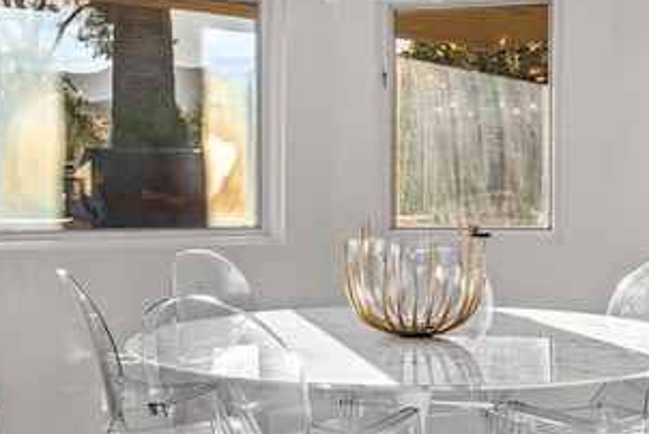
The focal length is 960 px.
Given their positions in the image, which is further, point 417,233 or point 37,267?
point 417,233

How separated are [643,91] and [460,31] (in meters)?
0.86

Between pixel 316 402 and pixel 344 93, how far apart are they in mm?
1427

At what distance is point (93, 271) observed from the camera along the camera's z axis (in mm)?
3786

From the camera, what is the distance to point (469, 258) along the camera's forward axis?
2.33m

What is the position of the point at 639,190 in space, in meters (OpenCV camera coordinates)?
(1.29, -0.11, 3.97)

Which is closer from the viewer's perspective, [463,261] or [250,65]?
[463,261]

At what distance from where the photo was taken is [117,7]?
3.94m

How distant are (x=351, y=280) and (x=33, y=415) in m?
1.80

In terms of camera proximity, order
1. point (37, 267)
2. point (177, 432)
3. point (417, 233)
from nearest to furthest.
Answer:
point (177, 432), point (37, 267), point (417, 233)

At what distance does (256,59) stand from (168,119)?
502 mm

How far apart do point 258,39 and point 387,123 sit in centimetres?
69

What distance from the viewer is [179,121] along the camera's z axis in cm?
410

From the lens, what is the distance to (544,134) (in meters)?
4.25

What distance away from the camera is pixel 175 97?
4.09 m

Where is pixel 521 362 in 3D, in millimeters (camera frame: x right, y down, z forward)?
(428, 316, 2109)

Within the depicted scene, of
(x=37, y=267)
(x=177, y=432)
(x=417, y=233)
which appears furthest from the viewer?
(x=417, y=233)

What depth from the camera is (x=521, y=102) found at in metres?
4.28

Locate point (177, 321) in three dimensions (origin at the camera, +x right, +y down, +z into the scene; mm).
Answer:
(-352, 249, 2304)

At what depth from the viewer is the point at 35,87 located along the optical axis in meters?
3.77

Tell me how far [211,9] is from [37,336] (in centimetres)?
157

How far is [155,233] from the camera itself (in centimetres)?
398
